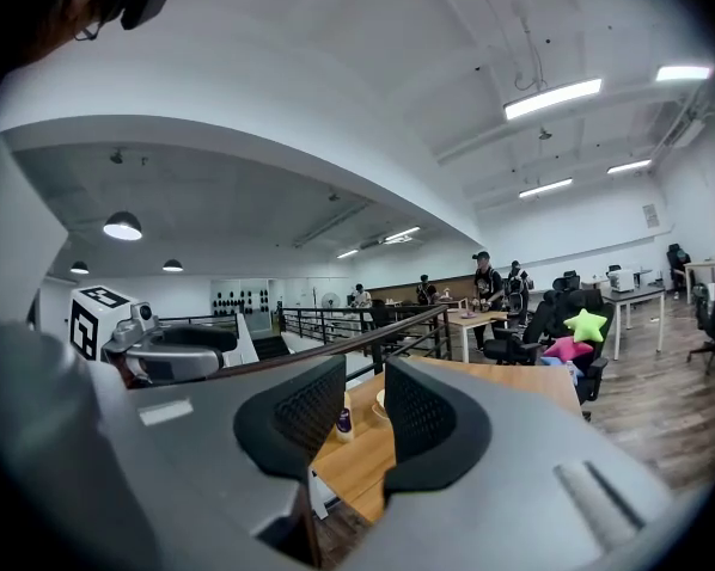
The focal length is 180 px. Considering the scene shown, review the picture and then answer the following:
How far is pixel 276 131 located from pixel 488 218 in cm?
582.9

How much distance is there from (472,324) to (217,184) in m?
4.901

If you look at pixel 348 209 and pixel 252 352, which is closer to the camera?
pixel 252 352

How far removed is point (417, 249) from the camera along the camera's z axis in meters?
6.274

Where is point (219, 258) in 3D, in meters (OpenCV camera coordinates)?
(-4.490, -0.799, 5.055)

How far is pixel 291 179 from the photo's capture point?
3054 millimetres

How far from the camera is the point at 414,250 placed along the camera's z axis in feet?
20.900

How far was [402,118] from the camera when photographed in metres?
1.965

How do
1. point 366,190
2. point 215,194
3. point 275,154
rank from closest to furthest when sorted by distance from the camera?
point 275,154 < point 366,190 < point 215,194

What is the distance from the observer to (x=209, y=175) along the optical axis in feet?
7.861

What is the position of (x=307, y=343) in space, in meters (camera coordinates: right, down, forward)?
(-1.389, 1.633, 4.917)

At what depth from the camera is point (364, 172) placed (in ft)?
4.241

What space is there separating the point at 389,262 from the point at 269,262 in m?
4.429

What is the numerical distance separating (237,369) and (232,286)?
676.7 cm

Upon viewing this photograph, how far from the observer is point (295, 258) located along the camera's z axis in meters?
6.524

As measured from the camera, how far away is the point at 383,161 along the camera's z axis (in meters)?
1.519

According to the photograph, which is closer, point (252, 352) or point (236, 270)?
point (252, 352)

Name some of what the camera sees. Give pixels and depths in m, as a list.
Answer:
- bottle (343,422): 0.520 m
